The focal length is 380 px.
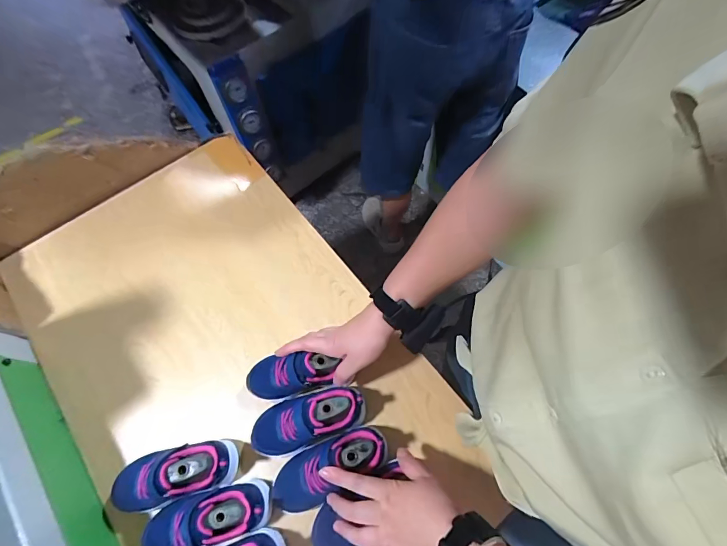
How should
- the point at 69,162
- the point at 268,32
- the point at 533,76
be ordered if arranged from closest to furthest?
1. the point at 69,162
2. the point at 533,76
3. the point at 268,32

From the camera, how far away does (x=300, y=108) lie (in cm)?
131.7

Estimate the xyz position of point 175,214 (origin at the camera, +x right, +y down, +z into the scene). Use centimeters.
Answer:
(-34.7, -10.8, 70.9)

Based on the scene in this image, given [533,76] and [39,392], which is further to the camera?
[533,76]

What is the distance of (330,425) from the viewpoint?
1.632ft

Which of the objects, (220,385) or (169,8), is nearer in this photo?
(220,385)

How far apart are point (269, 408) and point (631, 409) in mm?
456

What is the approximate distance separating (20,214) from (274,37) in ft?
2.35

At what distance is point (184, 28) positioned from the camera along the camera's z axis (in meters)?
0.95

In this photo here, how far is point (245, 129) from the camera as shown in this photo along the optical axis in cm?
111.6

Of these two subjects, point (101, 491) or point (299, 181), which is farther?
point (299, 181)

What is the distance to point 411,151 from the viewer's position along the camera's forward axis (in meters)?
1.00

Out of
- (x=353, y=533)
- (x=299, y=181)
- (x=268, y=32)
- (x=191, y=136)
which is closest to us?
(x=353, y=533)

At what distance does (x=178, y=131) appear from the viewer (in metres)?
1.85

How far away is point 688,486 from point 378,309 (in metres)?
0.33

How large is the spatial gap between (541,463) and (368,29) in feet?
3.98

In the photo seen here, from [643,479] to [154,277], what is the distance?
698mm

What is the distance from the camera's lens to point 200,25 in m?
0.96

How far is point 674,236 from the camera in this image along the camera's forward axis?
0.634 ft

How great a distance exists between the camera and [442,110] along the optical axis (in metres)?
0.82

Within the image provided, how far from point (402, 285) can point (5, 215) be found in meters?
0.67

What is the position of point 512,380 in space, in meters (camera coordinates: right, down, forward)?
(0.127, 0.092, 0.327)

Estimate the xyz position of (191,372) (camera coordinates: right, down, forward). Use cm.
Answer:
(-26.6, 15.3, 59.2)
